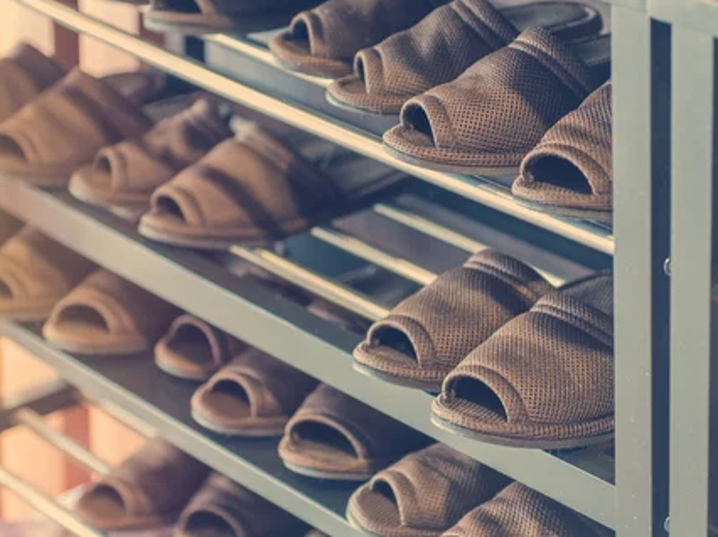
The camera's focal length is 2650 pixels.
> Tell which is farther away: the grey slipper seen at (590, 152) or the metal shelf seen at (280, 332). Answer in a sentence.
The metal shelf is further.
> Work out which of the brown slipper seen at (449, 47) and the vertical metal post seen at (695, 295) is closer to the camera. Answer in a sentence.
The vertical metal post is the nearer one.
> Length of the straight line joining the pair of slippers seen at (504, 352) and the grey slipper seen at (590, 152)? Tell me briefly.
approx 0.19 metres
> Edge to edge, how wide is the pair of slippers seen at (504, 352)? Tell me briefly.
Best guess: 0.19 metres.
